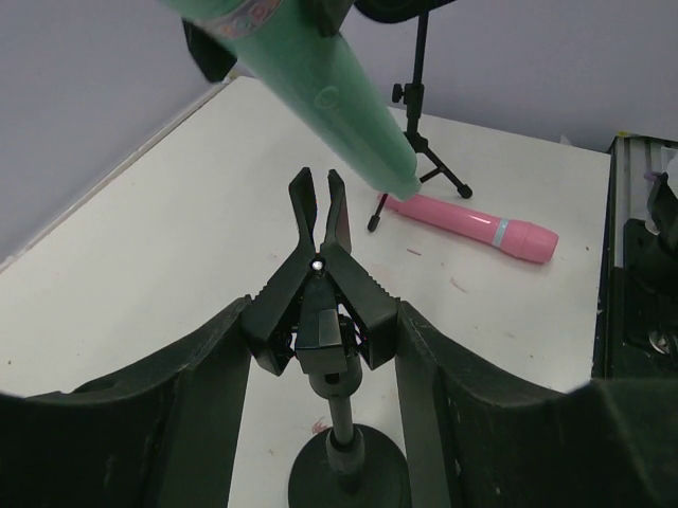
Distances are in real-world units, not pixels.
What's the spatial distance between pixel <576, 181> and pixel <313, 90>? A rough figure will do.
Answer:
Roughly 59 cm
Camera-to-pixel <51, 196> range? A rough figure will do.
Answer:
Roughly 60 cm
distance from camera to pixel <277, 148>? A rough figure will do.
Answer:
Roughly 69 cm
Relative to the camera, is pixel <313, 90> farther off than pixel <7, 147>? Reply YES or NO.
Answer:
NO
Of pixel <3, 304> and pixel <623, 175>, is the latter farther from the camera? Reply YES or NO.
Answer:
YES
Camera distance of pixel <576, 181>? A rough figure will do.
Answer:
Roughly 61 cm
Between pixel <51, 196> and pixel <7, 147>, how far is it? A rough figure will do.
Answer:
Roughly 9 cm
